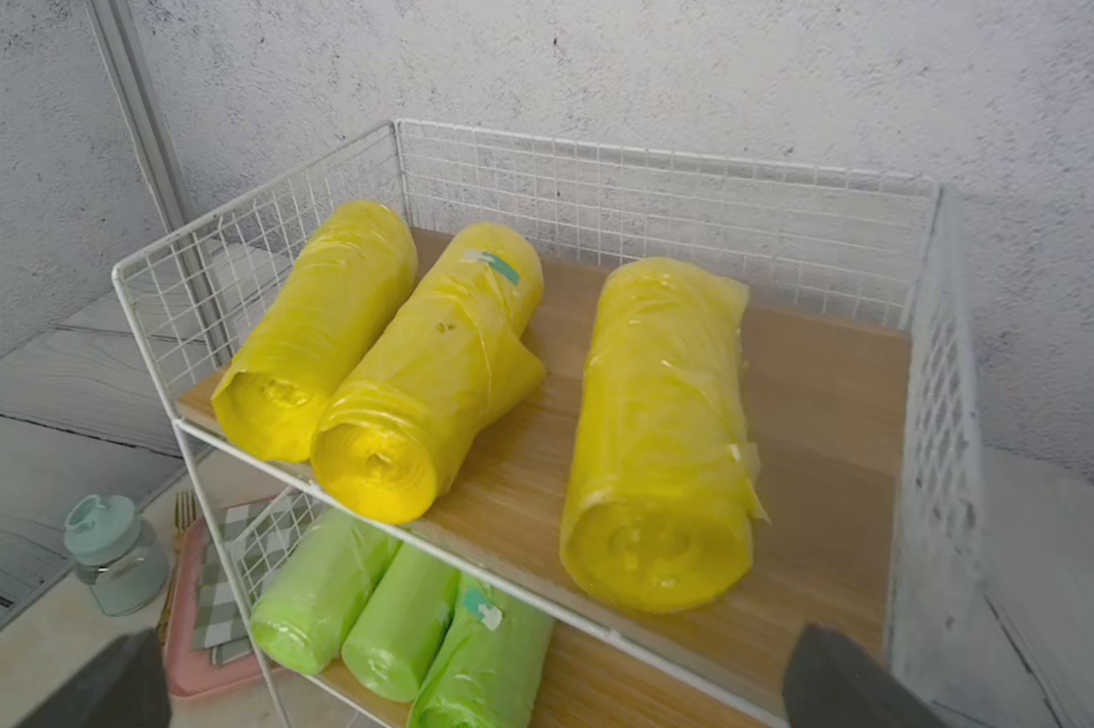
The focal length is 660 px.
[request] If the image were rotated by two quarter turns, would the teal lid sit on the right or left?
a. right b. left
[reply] a. right
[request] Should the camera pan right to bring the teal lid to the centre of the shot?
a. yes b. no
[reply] b. no
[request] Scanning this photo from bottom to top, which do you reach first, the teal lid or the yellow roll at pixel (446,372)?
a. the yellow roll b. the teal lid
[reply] b. the teal lid
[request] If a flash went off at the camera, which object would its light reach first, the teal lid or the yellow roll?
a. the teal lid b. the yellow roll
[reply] b. the yellow roll
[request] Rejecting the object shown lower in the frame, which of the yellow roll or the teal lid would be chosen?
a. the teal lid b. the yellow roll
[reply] b. the yellow roll
